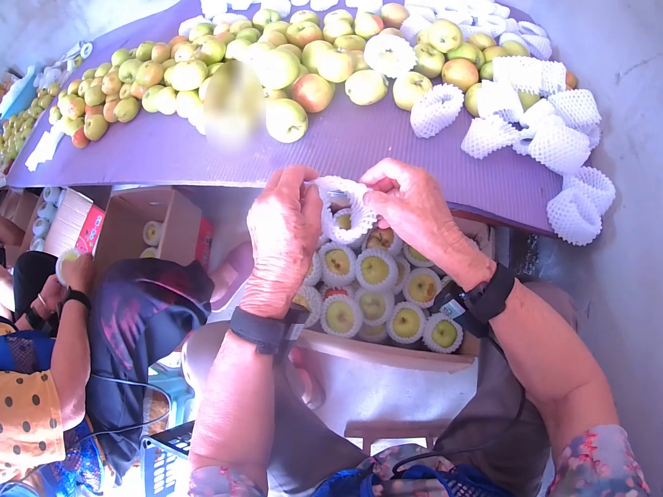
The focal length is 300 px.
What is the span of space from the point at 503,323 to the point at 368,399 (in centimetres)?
53.8

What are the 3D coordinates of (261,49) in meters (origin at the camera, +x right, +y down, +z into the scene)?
(-0.124, -0.342, 0.428)

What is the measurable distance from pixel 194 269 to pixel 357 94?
48.9cm

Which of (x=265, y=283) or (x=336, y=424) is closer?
(x=265, y=283)

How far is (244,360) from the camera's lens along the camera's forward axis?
0.855 ft

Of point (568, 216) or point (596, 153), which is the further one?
point (596, 153)

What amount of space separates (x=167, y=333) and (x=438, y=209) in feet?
1.710

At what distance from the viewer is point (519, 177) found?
379 millimetres

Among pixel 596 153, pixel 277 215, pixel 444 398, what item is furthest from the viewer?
pixel 444 398

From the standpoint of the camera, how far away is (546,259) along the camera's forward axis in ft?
1.741

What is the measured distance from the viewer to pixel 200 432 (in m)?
0.241

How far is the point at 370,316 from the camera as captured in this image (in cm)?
59.4

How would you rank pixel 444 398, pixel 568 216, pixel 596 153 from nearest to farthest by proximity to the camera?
1. pixel 568 216
2. pixel 596 153
3. pixel 444 398

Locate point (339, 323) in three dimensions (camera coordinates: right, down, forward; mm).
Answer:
(14, 138, 547)

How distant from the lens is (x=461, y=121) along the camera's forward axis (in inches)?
16.56

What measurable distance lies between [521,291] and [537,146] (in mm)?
213

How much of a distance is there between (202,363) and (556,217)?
488 millimetres

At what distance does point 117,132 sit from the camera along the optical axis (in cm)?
54.9

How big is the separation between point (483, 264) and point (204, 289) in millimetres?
577

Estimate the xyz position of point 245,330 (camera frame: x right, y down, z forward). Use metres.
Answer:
(-0.080, 0.074, 0.266)

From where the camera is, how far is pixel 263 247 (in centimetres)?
28.0

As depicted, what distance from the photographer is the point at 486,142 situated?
0.360 meters

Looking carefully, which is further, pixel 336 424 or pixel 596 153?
pixel 336 424
